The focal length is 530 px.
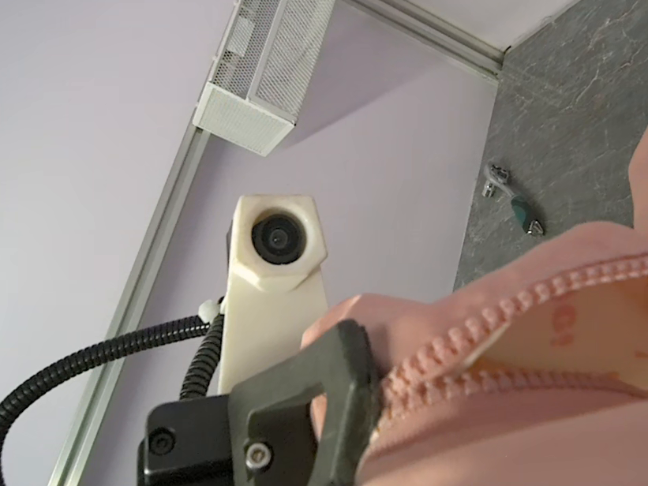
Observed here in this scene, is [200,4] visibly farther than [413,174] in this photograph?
No

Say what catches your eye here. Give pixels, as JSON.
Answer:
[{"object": "zip teeth", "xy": [572, 285]}]

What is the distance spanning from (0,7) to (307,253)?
63.3 centimetres

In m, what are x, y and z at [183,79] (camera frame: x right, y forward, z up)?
(-0.177, 0.680, 0.198)

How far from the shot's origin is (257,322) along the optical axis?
0.638 ft

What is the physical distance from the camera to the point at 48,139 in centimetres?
63.4

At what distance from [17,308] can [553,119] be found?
2.096 feet

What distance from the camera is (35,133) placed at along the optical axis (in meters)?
0.631

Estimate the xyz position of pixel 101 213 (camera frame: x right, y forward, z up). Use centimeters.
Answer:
(-26.0, 64.1, 3.5)

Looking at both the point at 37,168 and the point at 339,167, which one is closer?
the point at 37,168

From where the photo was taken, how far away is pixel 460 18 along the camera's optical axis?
30.59 inches

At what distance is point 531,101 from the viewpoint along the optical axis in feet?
2.171

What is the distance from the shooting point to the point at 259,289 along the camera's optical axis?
0.197 metres

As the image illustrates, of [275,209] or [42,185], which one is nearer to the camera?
[275,209]

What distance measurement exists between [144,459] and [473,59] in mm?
777

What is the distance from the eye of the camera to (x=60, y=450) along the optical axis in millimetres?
606

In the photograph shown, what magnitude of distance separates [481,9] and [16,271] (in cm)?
68.0

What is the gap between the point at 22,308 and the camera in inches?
24.03
